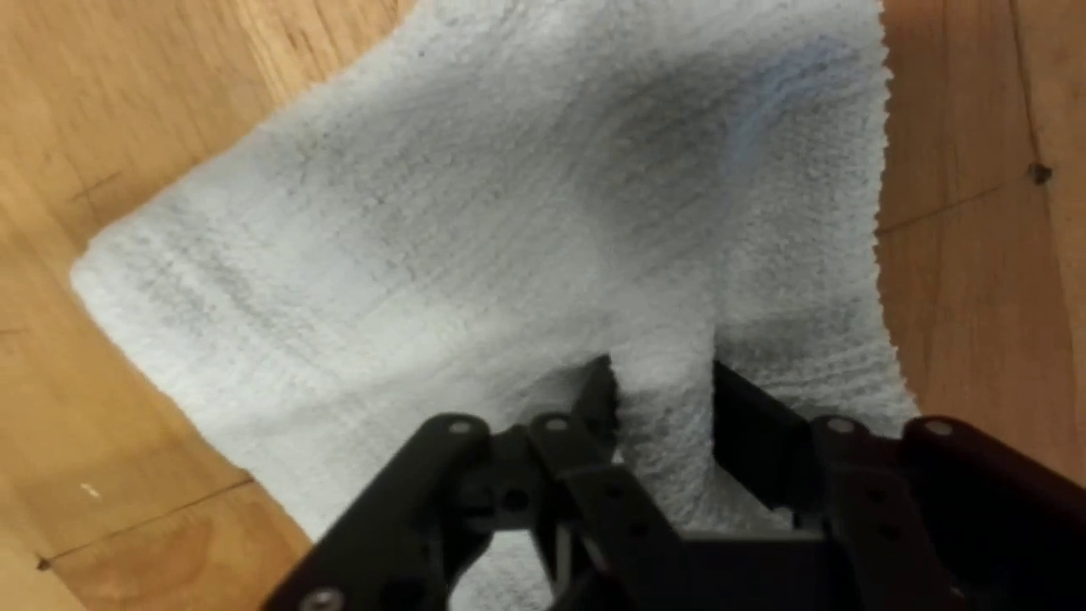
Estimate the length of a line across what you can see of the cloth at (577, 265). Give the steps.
True span ≈ 20.1 cm
Edges: (72, 272), (874, 261)
Apparent span = sqrt((874 - 72)^2 + (272 - 261)^2) = 802 px
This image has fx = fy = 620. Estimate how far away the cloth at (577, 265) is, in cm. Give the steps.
Distance from the camera = focal length * true span / apparent span = 620 * 20.1 / 802 = 15.5 cm
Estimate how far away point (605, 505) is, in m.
0.09
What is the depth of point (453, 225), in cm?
15.2
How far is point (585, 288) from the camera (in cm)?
15.6
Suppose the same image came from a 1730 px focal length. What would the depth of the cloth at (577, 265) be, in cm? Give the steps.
Distance from the camera = focal length * true span / apparent span = 1730 * 20.1 / 802 = 43.4 cm
